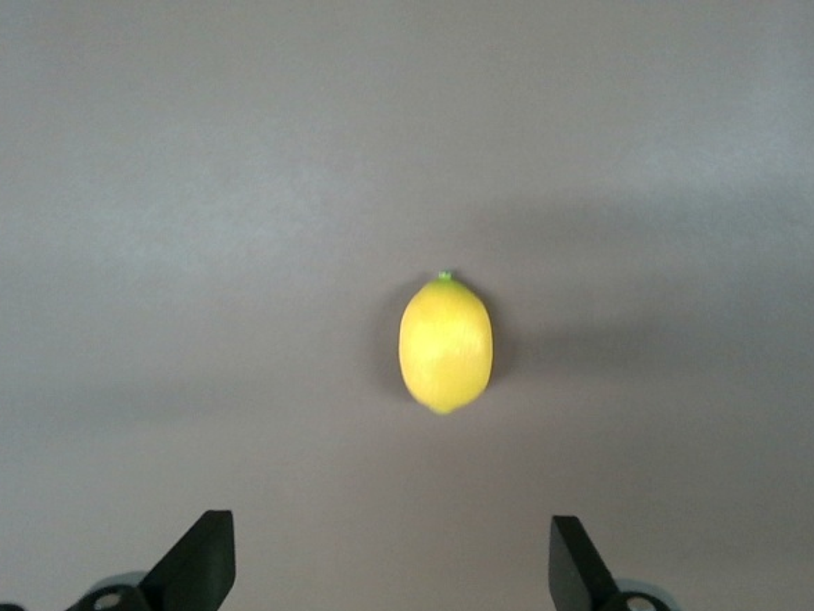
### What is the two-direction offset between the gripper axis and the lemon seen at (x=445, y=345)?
Go 0.022 m right and 0.042 m up.

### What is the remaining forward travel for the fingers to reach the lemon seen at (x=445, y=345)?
That'd be 0.177 m.

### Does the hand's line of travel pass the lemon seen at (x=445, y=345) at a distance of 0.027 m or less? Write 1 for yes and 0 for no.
0

